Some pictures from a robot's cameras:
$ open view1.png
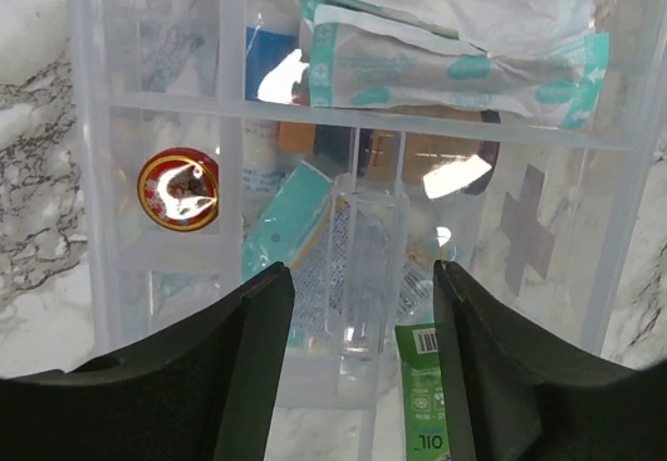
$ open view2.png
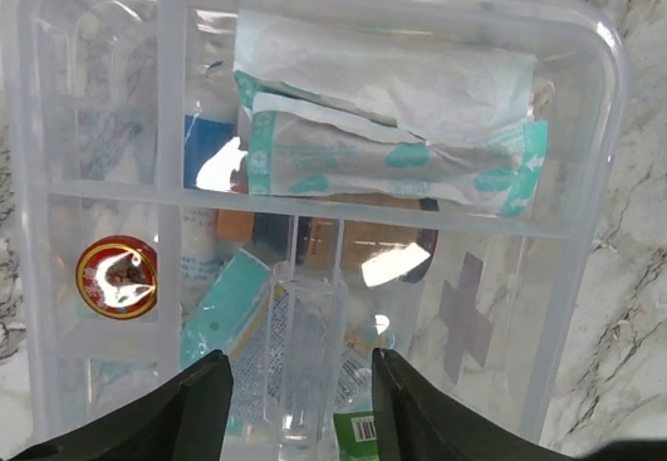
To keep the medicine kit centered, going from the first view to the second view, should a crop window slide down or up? down
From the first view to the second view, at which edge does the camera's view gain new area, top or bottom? top
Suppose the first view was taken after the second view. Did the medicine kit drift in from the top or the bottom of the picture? the bottom
